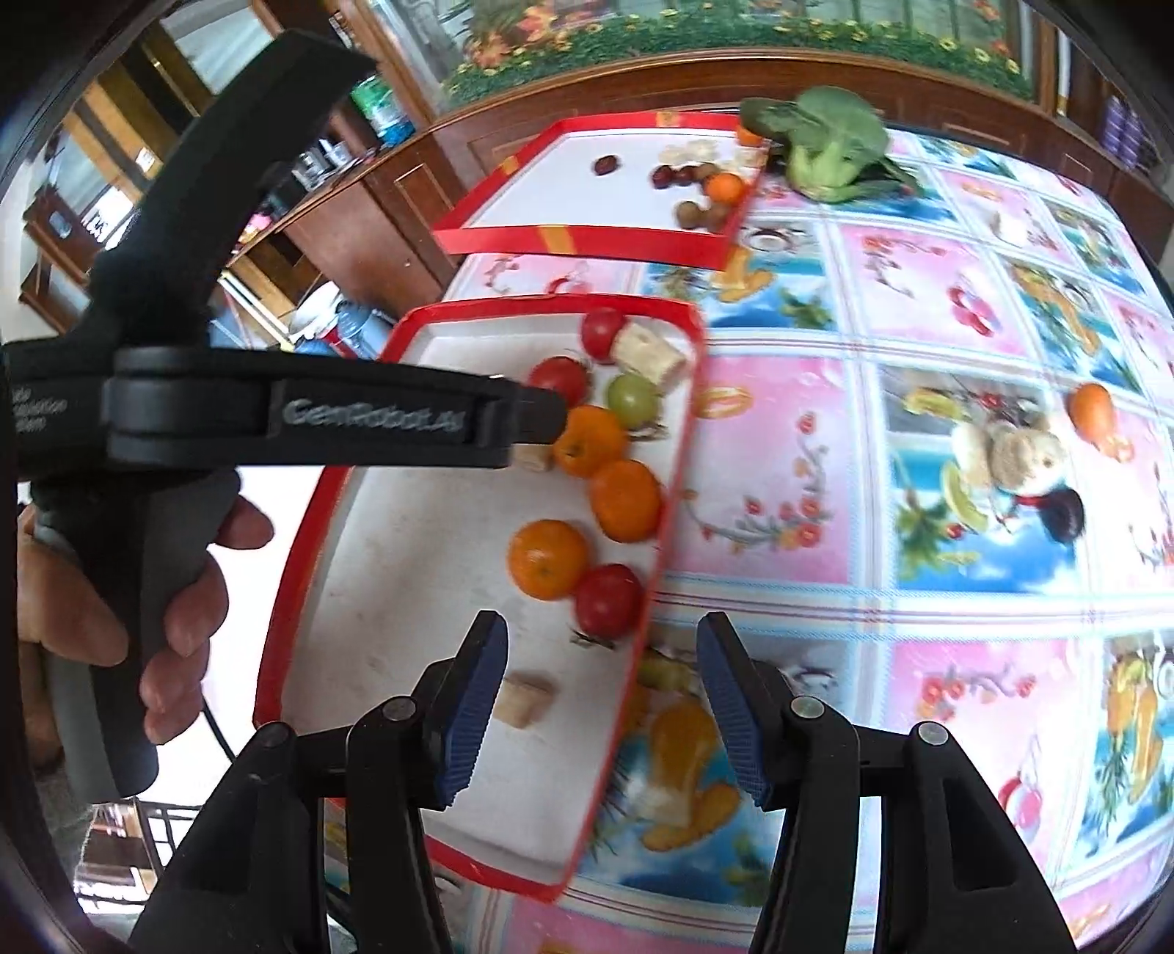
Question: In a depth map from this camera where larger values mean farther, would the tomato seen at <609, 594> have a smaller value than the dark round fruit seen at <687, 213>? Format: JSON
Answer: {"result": "yes"}

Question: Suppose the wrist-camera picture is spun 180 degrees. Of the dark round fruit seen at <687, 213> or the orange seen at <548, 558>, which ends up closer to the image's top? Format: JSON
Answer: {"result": "the orange"}

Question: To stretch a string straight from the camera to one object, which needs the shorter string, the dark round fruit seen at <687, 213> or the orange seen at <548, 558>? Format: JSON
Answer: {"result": "the orange"}

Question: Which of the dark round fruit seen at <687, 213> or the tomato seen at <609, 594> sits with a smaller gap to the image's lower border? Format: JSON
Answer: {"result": "the tomato"}

